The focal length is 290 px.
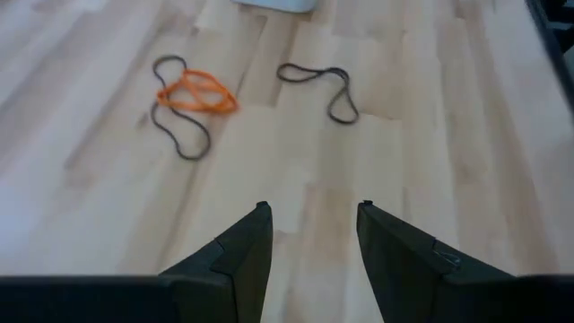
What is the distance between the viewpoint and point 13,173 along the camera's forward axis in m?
0.257

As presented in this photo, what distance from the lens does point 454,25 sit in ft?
1.291

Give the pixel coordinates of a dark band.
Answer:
(175, 121)

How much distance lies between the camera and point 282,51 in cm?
35.2

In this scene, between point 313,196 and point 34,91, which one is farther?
point 34,91

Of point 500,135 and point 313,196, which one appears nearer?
point 313,196

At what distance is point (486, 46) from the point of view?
1.224 feet

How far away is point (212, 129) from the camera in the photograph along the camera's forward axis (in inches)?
11.36

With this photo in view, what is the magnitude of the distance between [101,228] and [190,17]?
0.285 metres

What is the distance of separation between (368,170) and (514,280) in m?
0.235

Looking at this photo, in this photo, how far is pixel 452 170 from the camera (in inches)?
10.83

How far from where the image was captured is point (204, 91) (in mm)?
314

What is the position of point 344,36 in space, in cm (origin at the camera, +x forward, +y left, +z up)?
(37.2, -7.1, 16.5)

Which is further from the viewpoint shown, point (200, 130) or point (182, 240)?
point (200, 130)

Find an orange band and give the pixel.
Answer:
(195, 92)

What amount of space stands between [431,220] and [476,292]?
0.223 meters

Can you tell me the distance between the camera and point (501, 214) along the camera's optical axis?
0.833ft

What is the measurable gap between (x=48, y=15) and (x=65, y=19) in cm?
2.4

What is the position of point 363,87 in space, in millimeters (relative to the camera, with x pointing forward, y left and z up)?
(326, -83, 86)
